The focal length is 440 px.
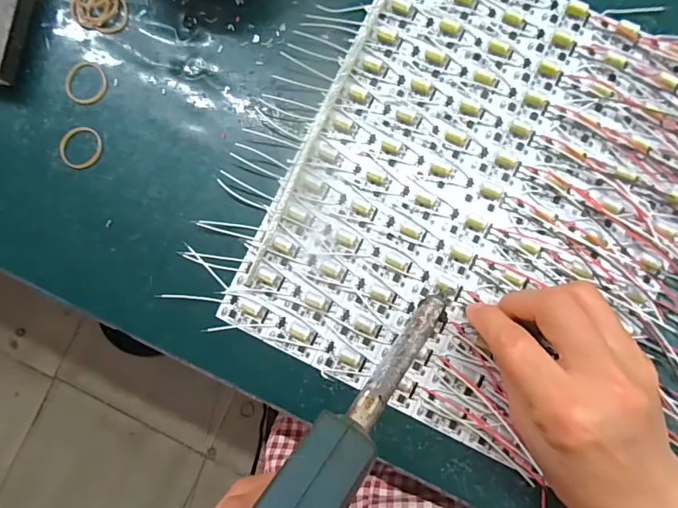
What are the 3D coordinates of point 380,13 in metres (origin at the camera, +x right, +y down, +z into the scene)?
(0.028, -0.163, 0.300)

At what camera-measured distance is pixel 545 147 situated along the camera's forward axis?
0.294 m

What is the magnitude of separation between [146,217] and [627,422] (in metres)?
0.289

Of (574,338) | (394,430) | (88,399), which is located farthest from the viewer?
(88,399)

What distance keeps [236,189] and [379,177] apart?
94mm

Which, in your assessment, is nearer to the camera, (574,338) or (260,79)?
(574,338)

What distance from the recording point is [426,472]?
27.8 cm

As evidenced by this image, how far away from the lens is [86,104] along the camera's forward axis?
0.301 meters

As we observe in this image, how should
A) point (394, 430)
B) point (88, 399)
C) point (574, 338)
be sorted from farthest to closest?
1. point (88, 399)
2. point (394, 430)
3. point (574, 338)

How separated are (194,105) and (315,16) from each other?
0.103m

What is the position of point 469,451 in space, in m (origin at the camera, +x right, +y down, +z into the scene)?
(0.080, 0.122, 0.278)

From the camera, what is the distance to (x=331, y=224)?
0.291m

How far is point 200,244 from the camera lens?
0.289 meters

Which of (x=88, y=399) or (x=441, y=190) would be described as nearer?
(x=441, y=190)

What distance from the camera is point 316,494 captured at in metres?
0.160

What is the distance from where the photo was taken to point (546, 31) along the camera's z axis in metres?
0.301

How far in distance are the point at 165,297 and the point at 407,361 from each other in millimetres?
163

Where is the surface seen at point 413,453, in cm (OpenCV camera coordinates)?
(4.6, 12.4, 27.9)

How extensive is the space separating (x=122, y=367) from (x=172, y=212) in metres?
0.857

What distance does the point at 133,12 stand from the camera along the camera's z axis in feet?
1.004

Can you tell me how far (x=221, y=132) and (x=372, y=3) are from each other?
0.134m

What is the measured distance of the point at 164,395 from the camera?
1003 mm
